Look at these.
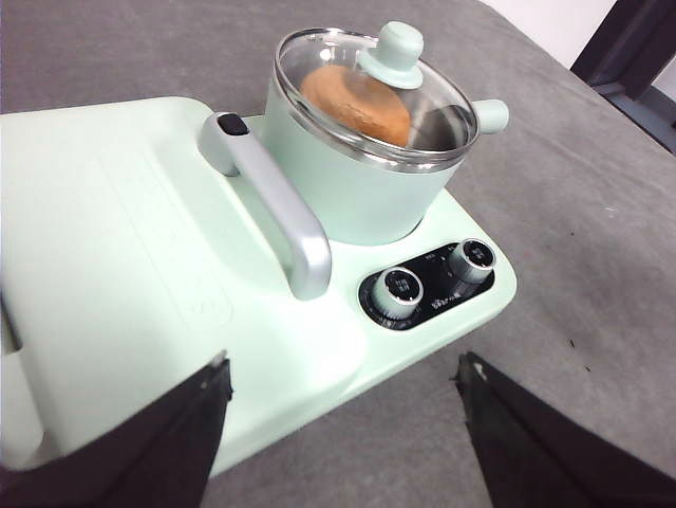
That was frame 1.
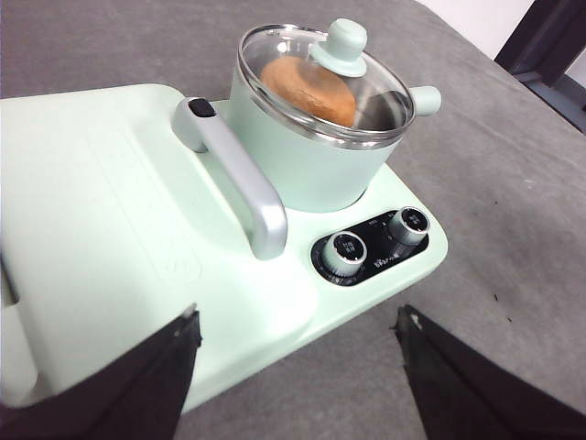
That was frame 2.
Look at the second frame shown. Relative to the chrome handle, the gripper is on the right.
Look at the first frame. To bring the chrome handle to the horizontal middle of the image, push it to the right.
